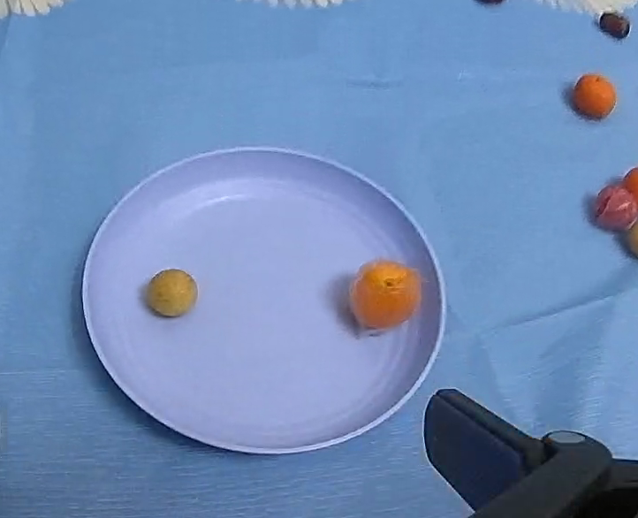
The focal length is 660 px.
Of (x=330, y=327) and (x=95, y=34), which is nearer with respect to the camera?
(x=330, y=327)

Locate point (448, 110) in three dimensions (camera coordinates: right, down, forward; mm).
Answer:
(102, -113, 493)

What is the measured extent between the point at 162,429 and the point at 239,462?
0.043 m

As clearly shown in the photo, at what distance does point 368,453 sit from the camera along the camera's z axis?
32.6 cm

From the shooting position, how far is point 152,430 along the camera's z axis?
0.316 meters

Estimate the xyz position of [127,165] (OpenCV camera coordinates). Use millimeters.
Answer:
(-127, -62, 421)

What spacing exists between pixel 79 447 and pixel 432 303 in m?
0.204

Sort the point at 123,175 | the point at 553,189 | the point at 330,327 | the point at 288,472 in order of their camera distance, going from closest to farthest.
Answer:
1. the point at 288,472
2. the point at 330,327
3. the point at 123,175
4. the point at 553,189

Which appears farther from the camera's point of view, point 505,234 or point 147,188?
point 505,234

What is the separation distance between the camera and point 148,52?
1.620ft

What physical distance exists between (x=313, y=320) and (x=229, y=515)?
11.9cm

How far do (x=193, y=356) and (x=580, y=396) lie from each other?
0.720ft

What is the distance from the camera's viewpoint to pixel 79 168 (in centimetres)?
41.3

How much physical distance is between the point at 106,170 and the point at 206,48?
0.151 meters

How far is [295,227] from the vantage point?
0.398m

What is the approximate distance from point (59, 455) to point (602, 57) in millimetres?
557

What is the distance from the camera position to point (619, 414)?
348mm

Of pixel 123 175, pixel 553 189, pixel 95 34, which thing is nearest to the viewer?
pixel 123 175

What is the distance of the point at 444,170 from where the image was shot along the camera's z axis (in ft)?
1.496

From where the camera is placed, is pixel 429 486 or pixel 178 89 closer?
pixel 429 486

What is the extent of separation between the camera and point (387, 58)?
0.520 m

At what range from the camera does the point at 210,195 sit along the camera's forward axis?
400mm

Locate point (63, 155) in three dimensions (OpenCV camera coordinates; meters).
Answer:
(-0.173, -0.071, 0.418)
